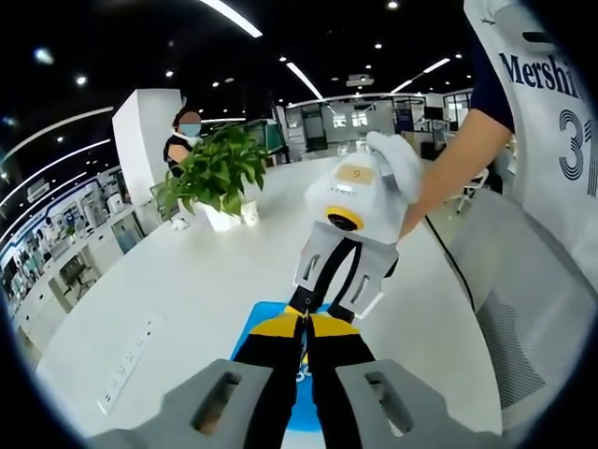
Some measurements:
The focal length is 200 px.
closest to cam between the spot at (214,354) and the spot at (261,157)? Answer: spot at (214,354)
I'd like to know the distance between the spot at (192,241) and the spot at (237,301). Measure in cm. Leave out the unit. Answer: 39.9
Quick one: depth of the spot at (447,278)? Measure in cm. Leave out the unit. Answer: 28.6
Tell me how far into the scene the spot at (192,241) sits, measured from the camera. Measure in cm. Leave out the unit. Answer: 62.9
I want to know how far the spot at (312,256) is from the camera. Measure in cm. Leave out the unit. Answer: 18.6
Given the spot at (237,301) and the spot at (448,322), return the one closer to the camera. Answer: spot at (448,322)
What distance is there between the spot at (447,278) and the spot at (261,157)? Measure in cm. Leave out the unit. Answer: 59.7
